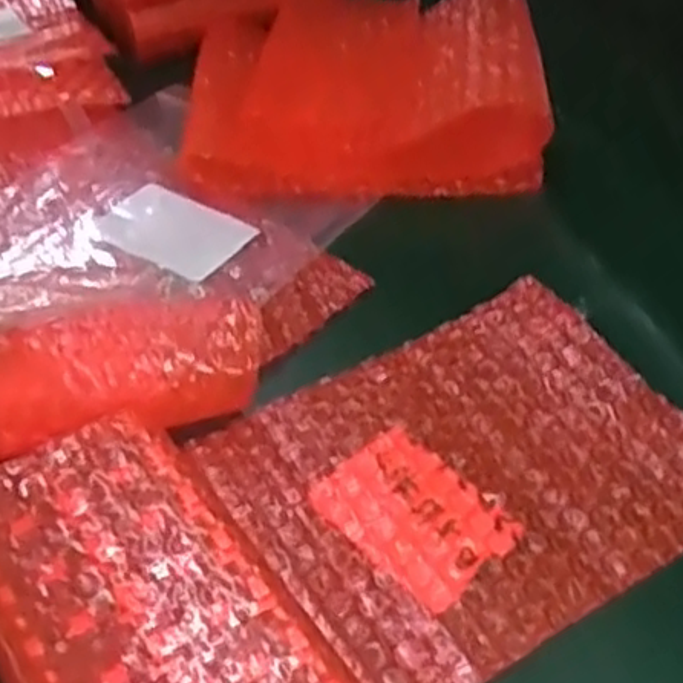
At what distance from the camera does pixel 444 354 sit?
410 mm

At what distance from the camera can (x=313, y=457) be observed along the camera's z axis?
0.37 metres

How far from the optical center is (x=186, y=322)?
357mm

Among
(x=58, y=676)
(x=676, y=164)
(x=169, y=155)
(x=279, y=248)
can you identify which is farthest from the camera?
(x=676, y=164)

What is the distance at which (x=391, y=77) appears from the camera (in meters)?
0.52

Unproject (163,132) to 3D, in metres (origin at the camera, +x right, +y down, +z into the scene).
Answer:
(-0.096, -0.112, 0.521)

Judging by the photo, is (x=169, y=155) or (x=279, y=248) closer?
(x=279, y=248)

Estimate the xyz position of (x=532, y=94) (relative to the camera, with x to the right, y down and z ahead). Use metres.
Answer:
(0.097, -0.125, 0.486)

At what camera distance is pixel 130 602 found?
297mm

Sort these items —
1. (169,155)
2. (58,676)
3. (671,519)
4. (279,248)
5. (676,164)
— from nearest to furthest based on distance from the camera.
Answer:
1. (58,676)
2. (671,519)
3. (279,248)
4. (169,155)
5. (676,164)

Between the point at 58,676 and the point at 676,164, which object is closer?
the point at 58,676

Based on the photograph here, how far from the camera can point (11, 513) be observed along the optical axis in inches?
12.71

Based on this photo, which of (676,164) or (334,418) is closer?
(334,418)

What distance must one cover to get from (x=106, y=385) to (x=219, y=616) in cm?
10.6

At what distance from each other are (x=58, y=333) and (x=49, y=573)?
0.307ft

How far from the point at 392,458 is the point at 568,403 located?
0.08 metres

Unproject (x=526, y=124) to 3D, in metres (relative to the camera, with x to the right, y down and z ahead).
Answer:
(0.093, -0.109, 0.480)

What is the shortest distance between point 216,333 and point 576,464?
14.8 centimetres

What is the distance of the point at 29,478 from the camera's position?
33.2cm

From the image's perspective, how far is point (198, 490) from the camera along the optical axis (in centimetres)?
33.0

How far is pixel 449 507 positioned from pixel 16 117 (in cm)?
31.3

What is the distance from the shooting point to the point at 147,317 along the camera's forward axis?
0.36m

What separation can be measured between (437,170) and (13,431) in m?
0.25
